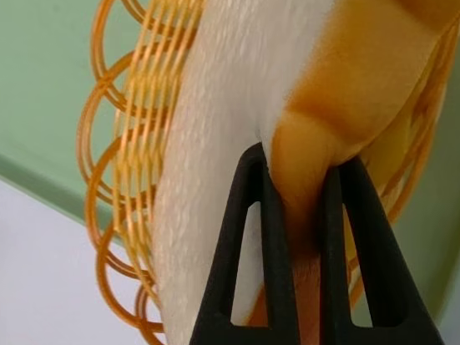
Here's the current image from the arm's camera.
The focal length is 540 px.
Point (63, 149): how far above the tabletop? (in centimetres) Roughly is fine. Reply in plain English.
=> Measured up from the tabletop, point (63, 149) is at 0 centimeters.
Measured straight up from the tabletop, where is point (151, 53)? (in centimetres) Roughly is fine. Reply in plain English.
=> Measured up from the tabletop, point (151, 53) is at 4 centimeters.
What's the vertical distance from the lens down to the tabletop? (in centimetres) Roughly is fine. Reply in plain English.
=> The camera is 19 centimeters above the tabletop.
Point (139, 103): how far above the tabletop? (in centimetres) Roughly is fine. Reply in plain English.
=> Point (139, 103) is 4 centimeters above the tabletop.
